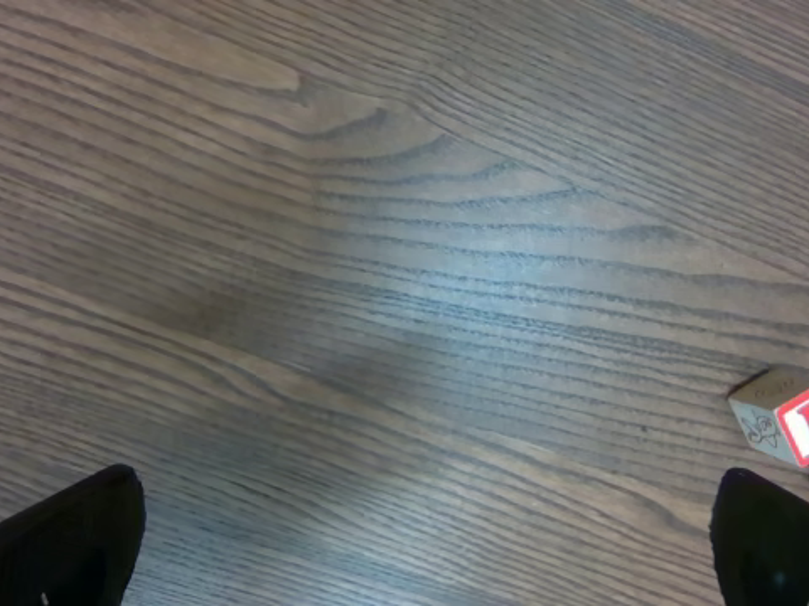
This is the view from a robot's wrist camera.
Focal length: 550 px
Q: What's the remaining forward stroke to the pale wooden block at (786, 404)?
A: 122 mm
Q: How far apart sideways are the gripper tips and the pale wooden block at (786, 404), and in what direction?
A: Right 160 mm
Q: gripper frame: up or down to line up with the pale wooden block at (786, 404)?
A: Down
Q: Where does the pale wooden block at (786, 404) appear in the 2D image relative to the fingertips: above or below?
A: Above
